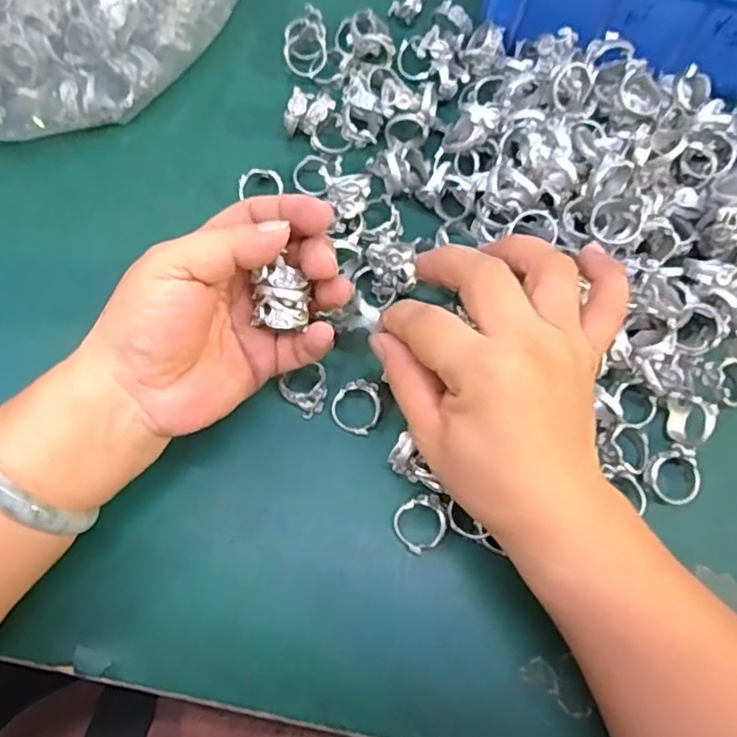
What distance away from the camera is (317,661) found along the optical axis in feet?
0.95

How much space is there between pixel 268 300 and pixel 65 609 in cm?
17.6

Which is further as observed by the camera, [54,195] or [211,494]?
[54,195]

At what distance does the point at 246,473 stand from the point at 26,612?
121 millimetres

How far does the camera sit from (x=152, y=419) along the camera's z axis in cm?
25.1

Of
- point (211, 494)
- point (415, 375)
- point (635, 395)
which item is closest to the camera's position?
point (415, 375)

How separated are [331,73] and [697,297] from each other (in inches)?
9.59

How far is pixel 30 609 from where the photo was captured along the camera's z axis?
0.28 meters

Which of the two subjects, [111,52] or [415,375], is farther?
[111,52]

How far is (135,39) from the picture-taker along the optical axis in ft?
1.21

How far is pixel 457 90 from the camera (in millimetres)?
395

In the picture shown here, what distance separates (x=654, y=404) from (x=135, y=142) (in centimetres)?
32.8

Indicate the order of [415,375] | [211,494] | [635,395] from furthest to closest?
[635,395] → [211,494] → [415,375]

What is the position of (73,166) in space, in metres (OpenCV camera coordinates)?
(-0.178, -0.120, 0.363)

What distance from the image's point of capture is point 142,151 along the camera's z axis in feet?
1.22

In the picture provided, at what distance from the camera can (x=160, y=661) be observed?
281 mm

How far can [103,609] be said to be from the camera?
0.28m

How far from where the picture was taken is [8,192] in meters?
0.35

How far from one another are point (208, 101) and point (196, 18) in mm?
49

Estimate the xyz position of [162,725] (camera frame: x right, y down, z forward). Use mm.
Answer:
(-102, 174, 291)

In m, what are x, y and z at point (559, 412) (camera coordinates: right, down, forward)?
(0.070, 0.017, 0.248)

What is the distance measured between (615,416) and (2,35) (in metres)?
0.38
